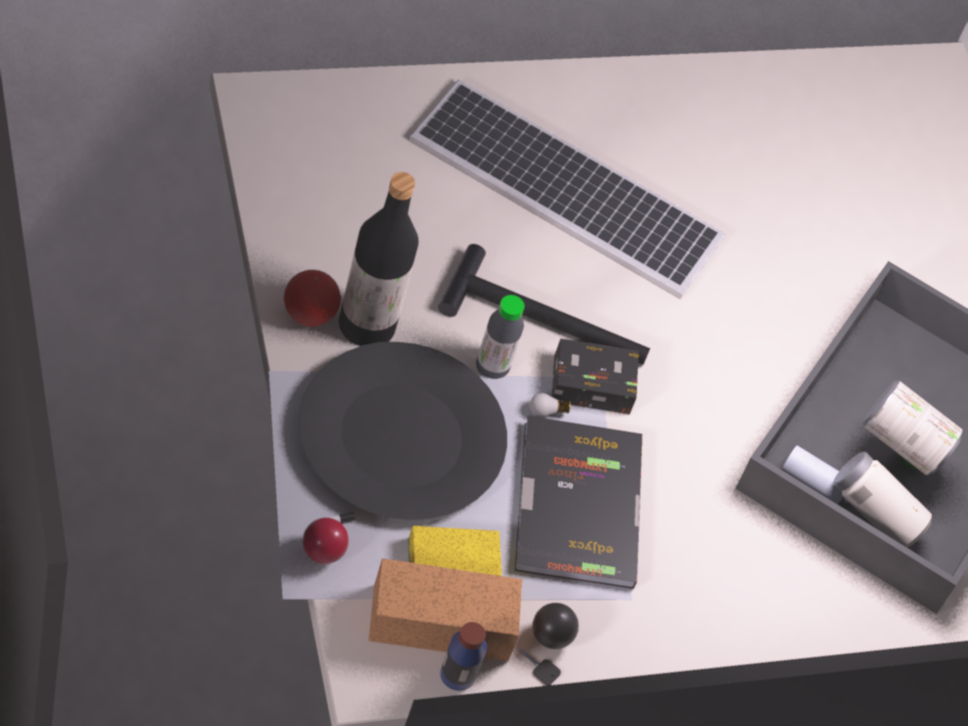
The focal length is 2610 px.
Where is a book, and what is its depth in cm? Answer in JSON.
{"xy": [579, 502], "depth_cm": 327.6}
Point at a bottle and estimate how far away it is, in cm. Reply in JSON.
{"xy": [501, 339], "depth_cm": 330.9}
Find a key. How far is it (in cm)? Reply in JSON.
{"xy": [543, 669], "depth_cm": 315.1}
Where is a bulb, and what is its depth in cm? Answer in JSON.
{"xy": [548, 406], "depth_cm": 333.9}
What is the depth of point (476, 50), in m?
4.619
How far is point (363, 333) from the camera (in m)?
3.350
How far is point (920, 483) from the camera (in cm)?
340.7
